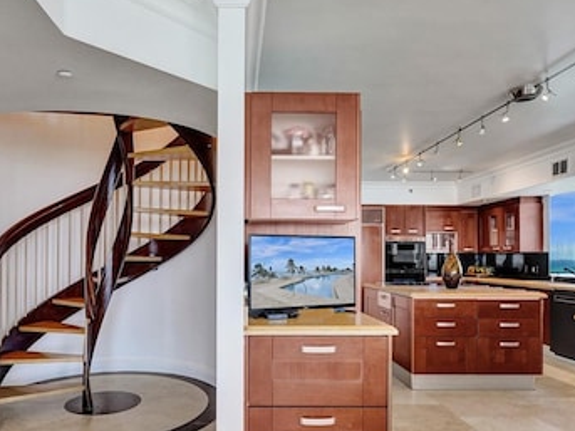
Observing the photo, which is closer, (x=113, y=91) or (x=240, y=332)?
(x=240, y=332)

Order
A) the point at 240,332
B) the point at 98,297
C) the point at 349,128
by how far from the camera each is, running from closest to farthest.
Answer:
the point at 240,332 → the point at 349,128 → the point at 98,297

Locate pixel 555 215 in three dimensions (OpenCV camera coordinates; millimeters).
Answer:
(3754, 36, 7020)

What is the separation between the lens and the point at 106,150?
15.7 ft

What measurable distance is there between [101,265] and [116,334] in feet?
3.00

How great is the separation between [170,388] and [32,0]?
11.5ft

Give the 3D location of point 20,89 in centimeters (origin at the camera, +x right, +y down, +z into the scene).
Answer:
(-159, -74, 265)

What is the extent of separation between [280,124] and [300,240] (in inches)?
25.5

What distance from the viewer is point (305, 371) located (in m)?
2.24

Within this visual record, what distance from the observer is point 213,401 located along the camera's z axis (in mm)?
3855

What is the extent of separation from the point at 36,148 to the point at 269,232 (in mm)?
2972

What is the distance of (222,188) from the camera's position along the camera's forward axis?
7.25 feet

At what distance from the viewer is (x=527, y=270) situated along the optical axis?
23.6ft

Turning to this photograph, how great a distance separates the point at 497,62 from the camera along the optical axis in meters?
3.40

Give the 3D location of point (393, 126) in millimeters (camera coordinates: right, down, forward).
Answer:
(1033, -877, 4885)

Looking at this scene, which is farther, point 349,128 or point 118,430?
point 118,430

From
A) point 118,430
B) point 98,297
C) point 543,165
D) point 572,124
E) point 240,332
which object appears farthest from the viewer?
point 543,165

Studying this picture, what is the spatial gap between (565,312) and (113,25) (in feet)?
19.4

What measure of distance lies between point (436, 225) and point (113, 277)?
569 centimetres

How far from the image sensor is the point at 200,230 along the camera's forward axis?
4526 millimetres

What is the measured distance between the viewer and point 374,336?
2280 mm

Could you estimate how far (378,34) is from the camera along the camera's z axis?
9.46 feet
